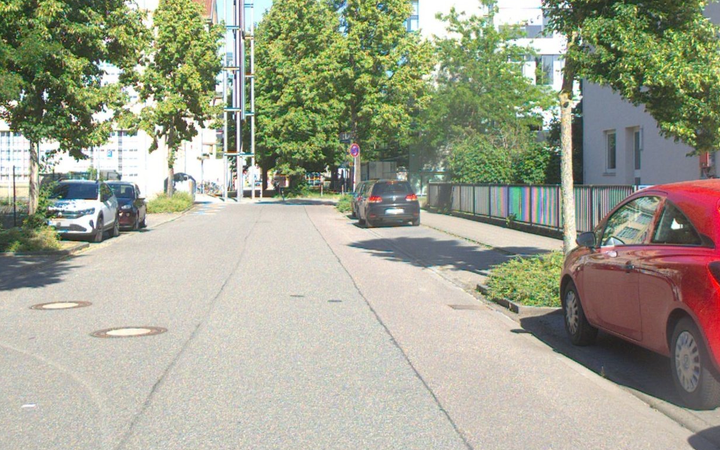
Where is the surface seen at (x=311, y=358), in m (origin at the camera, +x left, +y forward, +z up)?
(0.42, 8.16, -1.08)

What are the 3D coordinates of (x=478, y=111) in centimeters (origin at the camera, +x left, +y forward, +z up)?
(-766, 6184, 706)

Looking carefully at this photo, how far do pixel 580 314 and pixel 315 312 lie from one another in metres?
3.15

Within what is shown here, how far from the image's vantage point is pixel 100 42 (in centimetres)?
2158

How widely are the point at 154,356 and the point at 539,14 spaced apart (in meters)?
7.15

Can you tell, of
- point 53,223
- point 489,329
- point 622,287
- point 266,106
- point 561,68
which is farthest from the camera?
point 266,106

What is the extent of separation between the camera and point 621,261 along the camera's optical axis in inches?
310

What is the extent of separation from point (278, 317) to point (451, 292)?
3.35 meters

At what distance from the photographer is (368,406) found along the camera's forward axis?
6479 mm

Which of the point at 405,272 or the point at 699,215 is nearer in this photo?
the point at 699,215

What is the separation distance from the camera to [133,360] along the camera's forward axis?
7930 mm

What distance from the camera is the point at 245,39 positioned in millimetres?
73134

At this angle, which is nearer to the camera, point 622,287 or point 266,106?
point 622,287

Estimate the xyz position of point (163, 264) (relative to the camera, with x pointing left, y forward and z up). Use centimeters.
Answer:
(353, 1693, -68)

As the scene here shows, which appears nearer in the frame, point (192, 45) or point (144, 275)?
point (144, 275)

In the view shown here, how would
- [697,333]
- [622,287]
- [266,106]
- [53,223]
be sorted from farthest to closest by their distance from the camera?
[266,106] > [53,223] > [622,287] > [697,333]

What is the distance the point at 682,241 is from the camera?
22.9 feet

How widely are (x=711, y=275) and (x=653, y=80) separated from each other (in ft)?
18.8

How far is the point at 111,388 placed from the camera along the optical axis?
692 cm

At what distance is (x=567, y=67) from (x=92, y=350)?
22.9 feet

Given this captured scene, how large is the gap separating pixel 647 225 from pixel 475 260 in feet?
31.5

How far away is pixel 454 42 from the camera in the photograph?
209ft

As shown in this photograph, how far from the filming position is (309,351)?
27.6ft
